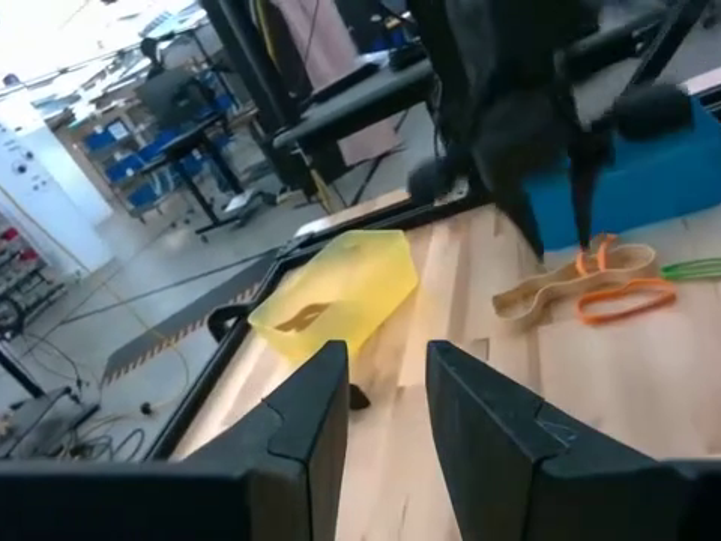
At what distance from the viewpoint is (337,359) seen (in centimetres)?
9.3

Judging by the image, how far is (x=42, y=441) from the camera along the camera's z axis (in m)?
2.86

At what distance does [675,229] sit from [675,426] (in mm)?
226

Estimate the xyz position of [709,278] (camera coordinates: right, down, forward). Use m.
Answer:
(0.276, 0.007, 0.391)

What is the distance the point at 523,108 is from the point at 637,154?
9.30 inches

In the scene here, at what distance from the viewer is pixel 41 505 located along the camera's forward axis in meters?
0.04

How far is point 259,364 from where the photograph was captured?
24.27 inches

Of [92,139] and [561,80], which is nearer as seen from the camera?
[561,80]

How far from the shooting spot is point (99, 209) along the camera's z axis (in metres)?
5.26

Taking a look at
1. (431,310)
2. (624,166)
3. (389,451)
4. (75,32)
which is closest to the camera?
(389,451)

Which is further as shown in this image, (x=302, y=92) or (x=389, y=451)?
(x=302, y=92)

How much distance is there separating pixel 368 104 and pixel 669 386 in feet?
2.79

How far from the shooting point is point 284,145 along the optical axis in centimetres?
113.8

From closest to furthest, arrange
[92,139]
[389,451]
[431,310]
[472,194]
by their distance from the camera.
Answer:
1. [389,451]
2. [431,310]
3. [472,194]
4. [92,139]

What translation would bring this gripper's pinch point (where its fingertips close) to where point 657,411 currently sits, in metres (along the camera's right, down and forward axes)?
(0.186, 0.071, 0.210)

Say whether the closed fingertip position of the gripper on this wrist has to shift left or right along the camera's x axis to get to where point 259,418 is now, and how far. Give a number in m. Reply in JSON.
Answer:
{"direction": "left", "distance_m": 0.021}

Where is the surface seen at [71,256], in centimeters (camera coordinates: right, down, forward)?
(-300.7, -14.8, 491.6)

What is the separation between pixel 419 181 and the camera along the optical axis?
0.37 meters

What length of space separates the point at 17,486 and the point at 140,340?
3894 millimetres

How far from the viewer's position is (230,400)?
1.888 ft

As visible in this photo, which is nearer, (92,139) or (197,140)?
(197,140)

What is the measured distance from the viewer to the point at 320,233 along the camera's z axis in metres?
0.86

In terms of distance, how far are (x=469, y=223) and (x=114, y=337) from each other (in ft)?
12.82

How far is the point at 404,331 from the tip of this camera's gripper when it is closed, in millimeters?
421

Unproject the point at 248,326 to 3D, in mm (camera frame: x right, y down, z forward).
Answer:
(-166, 83, 711)

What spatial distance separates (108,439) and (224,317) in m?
2.29

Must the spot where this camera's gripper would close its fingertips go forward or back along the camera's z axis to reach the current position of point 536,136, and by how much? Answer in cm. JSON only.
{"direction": "forward", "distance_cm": 17.4}
